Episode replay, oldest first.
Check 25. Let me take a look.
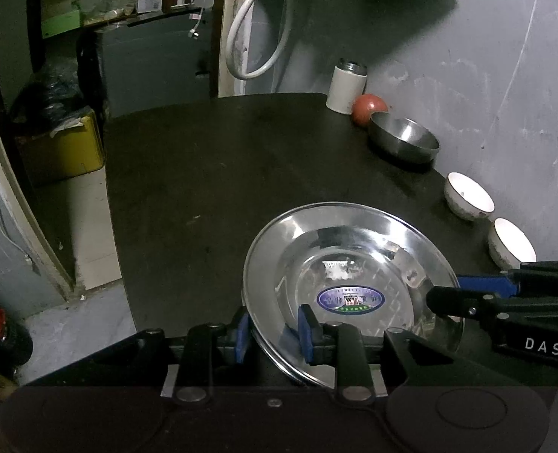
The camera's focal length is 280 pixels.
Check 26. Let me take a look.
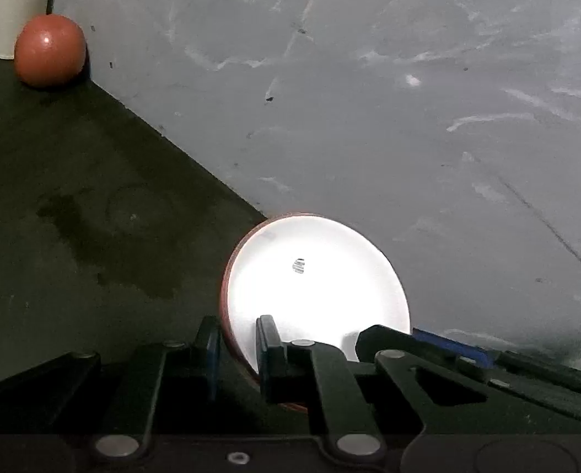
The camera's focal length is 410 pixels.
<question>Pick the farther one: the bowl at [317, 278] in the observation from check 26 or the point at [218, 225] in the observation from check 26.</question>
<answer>the point at [218, 225] in the observation from check 26</answer>
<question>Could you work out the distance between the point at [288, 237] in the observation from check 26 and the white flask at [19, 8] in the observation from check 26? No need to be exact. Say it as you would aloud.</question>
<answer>three hundred forty-six millimetres</answer>
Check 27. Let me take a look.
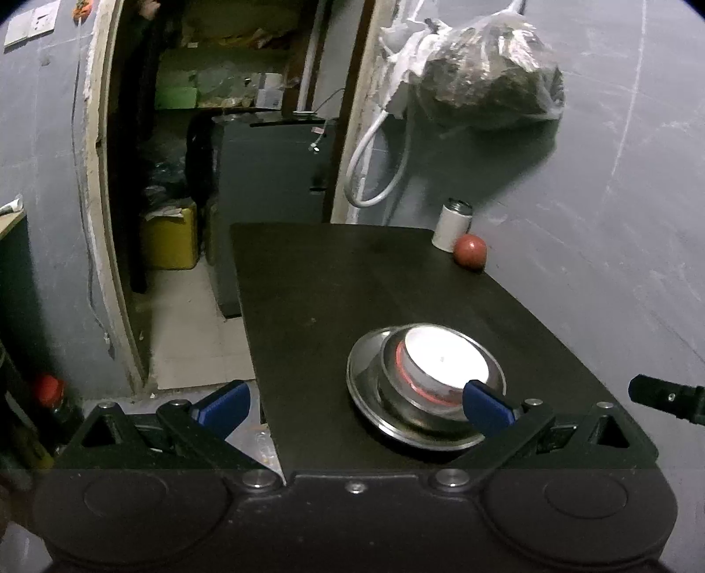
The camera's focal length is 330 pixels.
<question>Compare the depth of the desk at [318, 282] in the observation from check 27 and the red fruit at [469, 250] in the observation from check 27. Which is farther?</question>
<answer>the red fruit</answer>
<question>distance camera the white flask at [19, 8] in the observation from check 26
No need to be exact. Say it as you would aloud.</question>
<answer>two hundred eighty-five millimetres</answer>
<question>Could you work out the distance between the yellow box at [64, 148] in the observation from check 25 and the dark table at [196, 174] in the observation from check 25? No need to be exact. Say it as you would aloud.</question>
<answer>one thousand four hundred fifty-two millimetres</answer>
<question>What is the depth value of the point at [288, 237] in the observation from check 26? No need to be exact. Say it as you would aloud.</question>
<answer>one hundred ninety-nine millimetres</answer>
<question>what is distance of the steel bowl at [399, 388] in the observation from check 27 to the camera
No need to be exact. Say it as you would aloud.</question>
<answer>two hundred sixty-nine millimetres</answer>
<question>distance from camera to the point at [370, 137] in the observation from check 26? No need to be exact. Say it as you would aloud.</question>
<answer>two hundred sixty-one millimetres</answer>
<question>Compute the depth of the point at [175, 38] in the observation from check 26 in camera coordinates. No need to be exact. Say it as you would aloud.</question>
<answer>two hundred eighty-six millimetres</answer>
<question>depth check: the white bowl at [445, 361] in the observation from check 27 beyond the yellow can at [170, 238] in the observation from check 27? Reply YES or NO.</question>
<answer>NO</answer>
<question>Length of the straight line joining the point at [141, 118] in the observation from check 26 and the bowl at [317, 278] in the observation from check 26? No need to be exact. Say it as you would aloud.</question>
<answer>two hundred forty millimetres</answer>
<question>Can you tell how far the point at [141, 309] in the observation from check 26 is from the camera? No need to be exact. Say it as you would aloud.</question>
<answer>two hundred forty-two millimetres</answer>
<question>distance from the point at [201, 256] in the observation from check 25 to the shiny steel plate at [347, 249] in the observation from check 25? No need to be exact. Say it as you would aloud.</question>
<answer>one hundred twenty-five millimetres</answer>
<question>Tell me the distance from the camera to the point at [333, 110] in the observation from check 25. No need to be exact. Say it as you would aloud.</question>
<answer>five hundred thirty-four millimetres</answer>
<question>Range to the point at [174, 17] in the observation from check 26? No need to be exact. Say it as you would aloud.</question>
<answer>two hundred seventy-six millimetres</answer>
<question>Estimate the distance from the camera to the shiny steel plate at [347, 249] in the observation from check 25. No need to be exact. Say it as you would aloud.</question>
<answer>two hundred twelve millimetres</answer>
